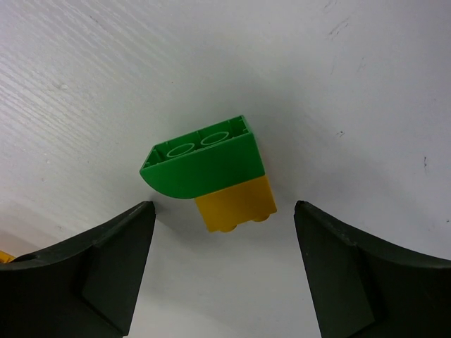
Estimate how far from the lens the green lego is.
About 4.2 inches.
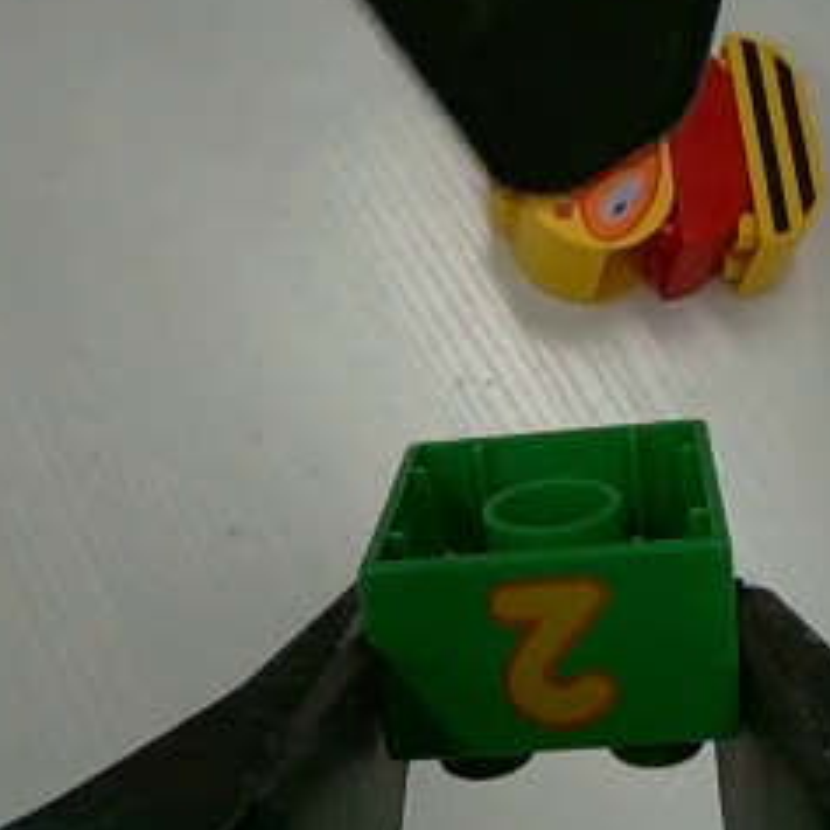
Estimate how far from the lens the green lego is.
About 4.6 inches.
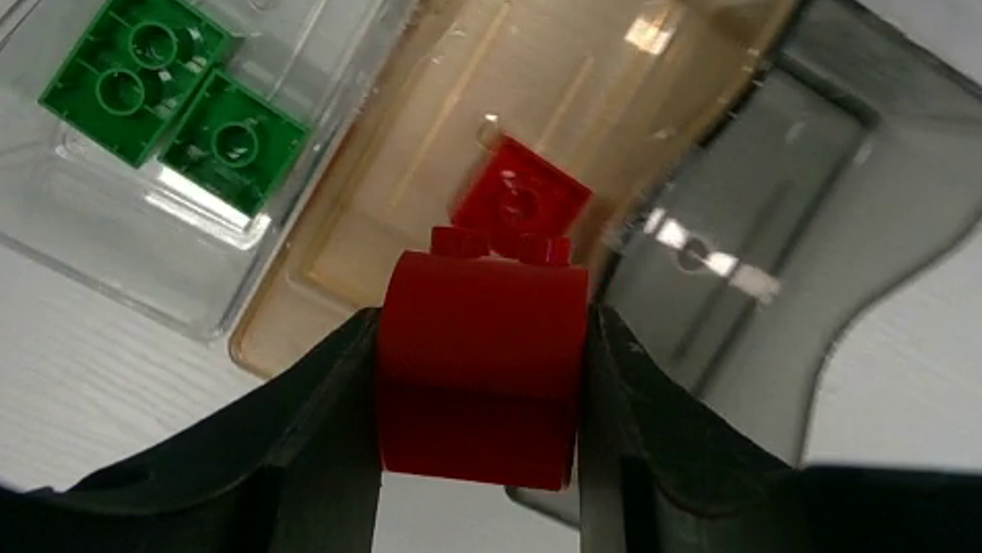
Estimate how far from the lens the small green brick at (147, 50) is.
About 8.8 inches.
